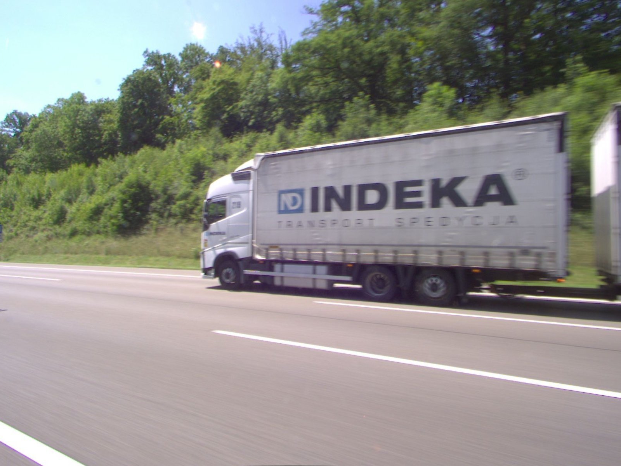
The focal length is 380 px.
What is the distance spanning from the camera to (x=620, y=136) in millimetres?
9192

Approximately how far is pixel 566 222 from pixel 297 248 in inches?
244

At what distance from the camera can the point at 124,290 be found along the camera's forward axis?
11764 mm

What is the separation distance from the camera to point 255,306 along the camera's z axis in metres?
8.86

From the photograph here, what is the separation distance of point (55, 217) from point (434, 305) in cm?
4354

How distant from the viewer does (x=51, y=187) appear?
154ft

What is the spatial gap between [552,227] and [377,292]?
4.91 metres

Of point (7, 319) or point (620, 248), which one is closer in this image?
point (7, 319)

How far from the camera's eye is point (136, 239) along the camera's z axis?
101 ft

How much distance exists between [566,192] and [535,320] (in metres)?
2.53

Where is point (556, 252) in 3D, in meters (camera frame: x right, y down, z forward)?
(4.90, 0.39, 7.91)

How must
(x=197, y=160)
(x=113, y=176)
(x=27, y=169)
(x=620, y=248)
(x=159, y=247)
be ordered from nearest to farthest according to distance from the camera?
1. (x=620, y=248)
2. (x=159, y=247)
3. (x=197, y=160)
4. (x=113, y=176)
5. (x=27, y=169)

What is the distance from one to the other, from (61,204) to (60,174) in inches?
867

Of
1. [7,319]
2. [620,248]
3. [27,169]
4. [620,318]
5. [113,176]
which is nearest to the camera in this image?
[7,319]

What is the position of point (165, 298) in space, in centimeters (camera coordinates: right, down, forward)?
(-392, 170, 1006)

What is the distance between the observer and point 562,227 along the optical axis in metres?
7.86

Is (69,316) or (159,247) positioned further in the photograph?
(159,247)

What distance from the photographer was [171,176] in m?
34.6

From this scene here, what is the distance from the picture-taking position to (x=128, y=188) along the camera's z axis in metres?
33.2

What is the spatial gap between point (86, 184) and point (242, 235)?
39.2m

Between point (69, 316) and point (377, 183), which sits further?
point (377, 183)

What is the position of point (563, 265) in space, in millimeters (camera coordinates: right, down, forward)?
(4999, 617, 7849)

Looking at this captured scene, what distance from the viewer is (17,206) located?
1867 inches
